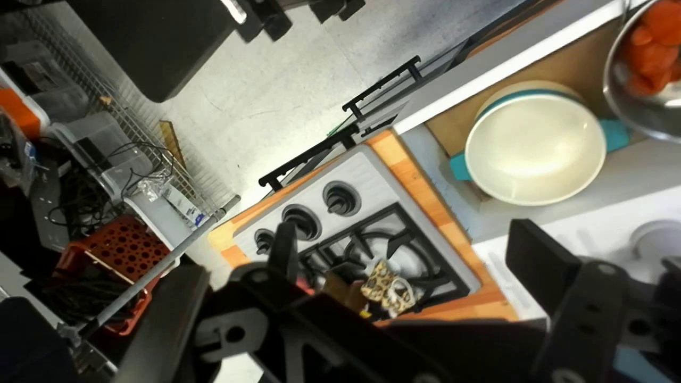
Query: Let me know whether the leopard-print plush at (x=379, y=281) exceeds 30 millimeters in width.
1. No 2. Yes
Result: 2. Yes
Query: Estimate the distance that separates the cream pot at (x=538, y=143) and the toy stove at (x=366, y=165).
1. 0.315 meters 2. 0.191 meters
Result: 2. 0.191 meters
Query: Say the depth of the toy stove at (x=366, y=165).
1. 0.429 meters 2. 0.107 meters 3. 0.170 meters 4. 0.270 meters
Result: 1. 0.429 meters
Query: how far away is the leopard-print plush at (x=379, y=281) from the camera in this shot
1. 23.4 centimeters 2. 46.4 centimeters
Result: 2. 46.4 centimeters
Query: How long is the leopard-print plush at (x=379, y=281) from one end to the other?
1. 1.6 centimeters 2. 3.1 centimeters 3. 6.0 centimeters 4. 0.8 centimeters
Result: 3. 6.0 centimeters
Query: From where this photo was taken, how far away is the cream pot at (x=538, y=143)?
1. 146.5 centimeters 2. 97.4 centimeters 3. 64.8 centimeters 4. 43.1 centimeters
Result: 4. 43.1 centimeters
